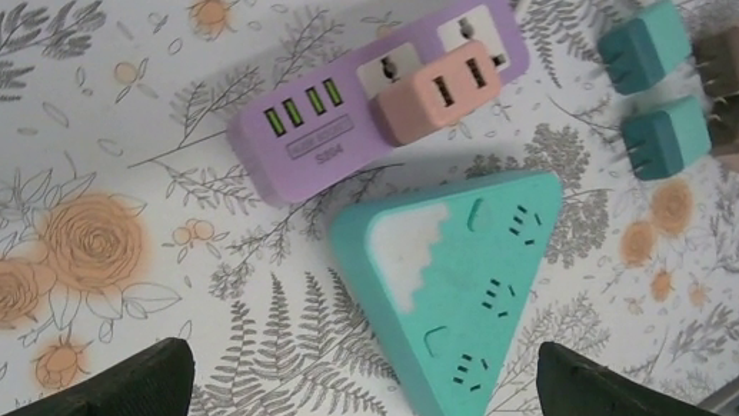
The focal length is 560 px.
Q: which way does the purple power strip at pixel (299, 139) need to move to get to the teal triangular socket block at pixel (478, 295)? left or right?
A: right
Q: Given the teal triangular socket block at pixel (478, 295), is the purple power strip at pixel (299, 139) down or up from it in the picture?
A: up
